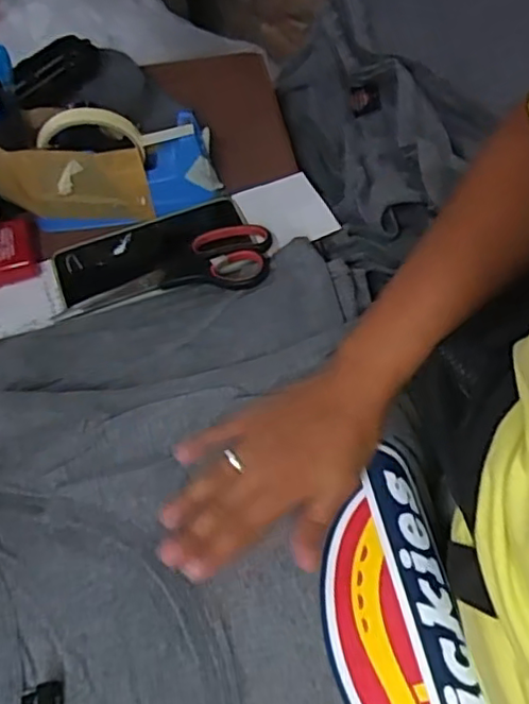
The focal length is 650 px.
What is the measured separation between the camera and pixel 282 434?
16.91 inches

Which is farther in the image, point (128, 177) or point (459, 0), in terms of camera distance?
point (459, 0)

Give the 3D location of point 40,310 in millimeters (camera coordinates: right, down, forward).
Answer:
(-184, -36, 543)

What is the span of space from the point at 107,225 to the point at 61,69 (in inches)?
6.55

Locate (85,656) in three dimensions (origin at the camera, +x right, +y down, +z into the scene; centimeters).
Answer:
(-10.0, 16.9, 38.7)

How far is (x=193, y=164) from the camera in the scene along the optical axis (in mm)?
557

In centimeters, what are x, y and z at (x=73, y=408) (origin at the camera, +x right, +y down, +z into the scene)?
(-12.9, 3.7, 45.2)

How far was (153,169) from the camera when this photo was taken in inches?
22.25

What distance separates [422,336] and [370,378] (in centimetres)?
4.2

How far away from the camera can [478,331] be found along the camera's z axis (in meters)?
0.40

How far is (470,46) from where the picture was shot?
0.75m

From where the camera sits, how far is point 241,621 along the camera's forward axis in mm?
402

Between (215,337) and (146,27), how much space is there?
0.53 metres

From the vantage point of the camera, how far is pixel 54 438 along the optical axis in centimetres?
44.6

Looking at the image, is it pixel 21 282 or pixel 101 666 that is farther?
pixel 21 282

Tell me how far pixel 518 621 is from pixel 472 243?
0.21 metres

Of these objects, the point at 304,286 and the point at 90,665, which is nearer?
the point at 90,665

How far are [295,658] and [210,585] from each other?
2.53 inches

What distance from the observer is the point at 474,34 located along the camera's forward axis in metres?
0.76

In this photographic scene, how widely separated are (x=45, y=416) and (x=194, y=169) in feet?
0.81

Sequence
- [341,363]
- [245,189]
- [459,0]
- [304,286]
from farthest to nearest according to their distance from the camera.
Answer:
1. [459,0]
2. [245,189]
3. [304,286]
4. [341,363]

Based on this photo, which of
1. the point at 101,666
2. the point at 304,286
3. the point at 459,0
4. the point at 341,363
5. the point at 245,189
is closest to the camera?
the point at 101,666

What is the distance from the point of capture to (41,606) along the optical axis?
15.85 inches
